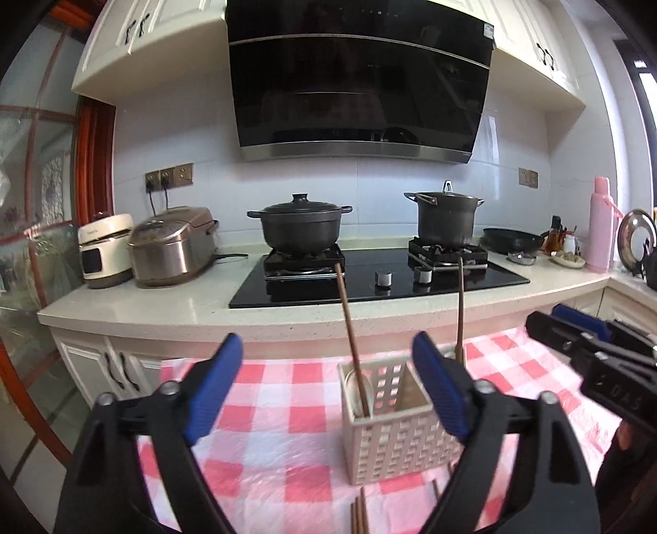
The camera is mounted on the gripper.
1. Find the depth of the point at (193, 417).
6.3 centimetres
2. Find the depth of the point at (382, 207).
100.3 centimetres
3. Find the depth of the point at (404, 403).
25.7 centimetres
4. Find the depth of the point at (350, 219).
100.7 centimetres
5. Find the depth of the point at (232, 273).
75.1 centimetres
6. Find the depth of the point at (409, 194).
70.8 centimetres
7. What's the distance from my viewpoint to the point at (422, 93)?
67.5 centimetres
